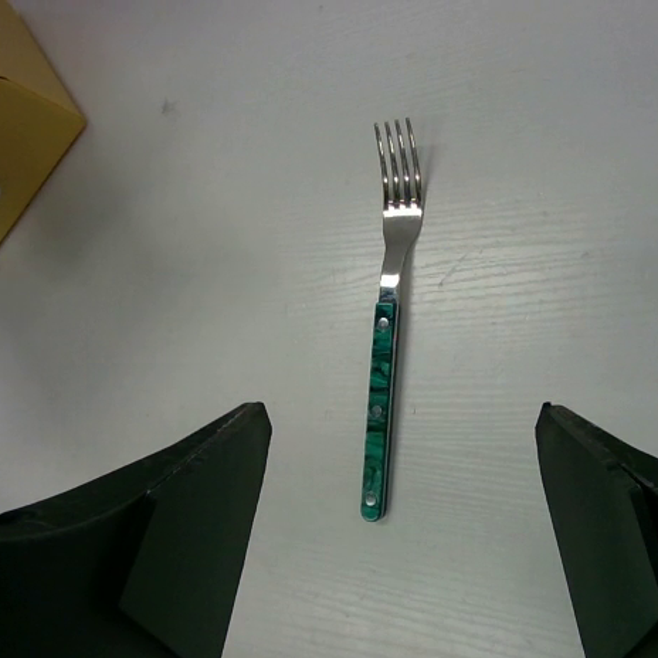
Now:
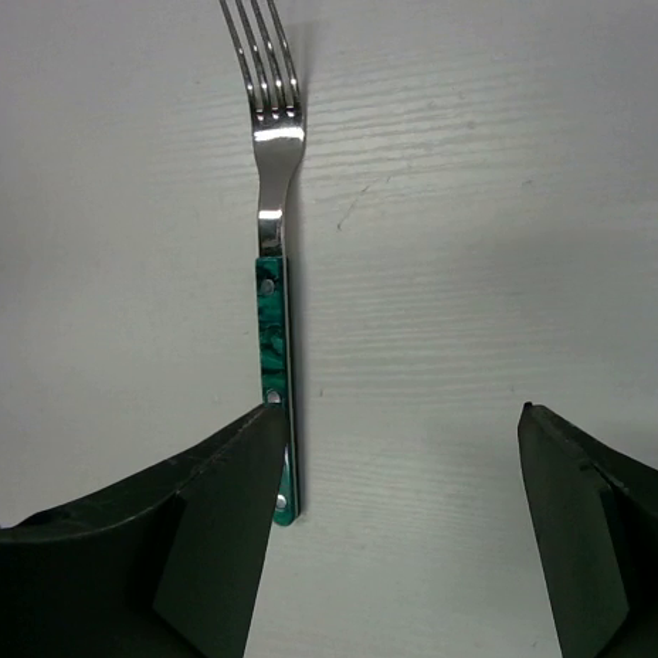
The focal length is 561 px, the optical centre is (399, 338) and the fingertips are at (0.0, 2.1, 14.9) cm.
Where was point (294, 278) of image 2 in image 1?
[402, 321]
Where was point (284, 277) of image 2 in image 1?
[396, 318]
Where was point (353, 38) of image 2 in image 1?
[463, 155]
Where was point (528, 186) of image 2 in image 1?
[586, 256]
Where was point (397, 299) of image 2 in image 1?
[481, 338]
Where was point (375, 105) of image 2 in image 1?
[475, 199]
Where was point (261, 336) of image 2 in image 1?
[373, 362]
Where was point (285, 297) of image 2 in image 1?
[395, 333]
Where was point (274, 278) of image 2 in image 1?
[389, 317]
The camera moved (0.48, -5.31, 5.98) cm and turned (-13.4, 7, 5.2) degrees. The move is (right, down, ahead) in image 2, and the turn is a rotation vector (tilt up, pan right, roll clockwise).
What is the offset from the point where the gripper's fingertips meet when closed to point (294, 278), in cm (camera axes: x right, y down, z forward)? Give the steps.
In image 1: (402, 321)
Lens distortion: small
With the camera's turn undone = (402, 321) rotated by (13.4, -7, -5.2) degrees = (324, 189)
Shift in y = 189 − 278 = -89 px
Pixels from centre = 189 − 338 = -149 px
Depth = (focal length × move down − pixels from centre × move ahead) ÷ shift = (561 × (-5.31) − (-149) × 5.98) ÷ (-89) = (-2978.91 − (-891.02)) ÷ (-89) = -2087.89 ÷ (-89) = 23.5 cm
Right of the camera = (x − centre x) × depth ÷ focal length = (294 − 399) × 23.5 ÷ 561 = -4.4 cm
Down from the camera = (y − centre y) × depth ÷ focal length = (278 − 338) × 23.5 ÷ 561 = -2.5 cm
Offset = (right, down, depth) − fingertips = (-4.4, -2.5, 23.5) − (0.0, 2.1, 14.9) = (-4.4, -4.6, 8.6) cm
Between the fingers? no
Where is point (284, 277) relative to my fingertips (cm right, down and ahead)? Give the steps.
In image 1: (396, 318)
Lens distortion: small
With the camera's turn undone = (396, 318) rotated by (13.4, -7, -5.2) degrees = (317, 186)
Shift in y = 186 − 277 = -91 px
Pixels from centre = 186 − 338 = -152 px
Depth = (focal length × move down − pixels from centre × move ahead) ÷ shift = (561 × (-5.31) − (-152) × 5.98) ÷ (-91) = (-2978.91 − (-908.96)) ÷ (-91) = -2069.95 ÷ (-91) = 22.7 cm
Right of the camera = (x − centre x) × depth ÷ focal length = (284 − 399) × 22.7 ÷ 561 = -4.7 cm
Down from the camera = (y − centre y) × depth ÷ focal length = (277 − 338) × 22.7 ÷ 561 = -2.5 cm
Offset = (right, down, depth) − fingertips = (-4.7, -2.5, 22.7) − (0.0, 2.1, 14.9) = (-4.7, -4.6, 7.8) cm
Between the fingers? no
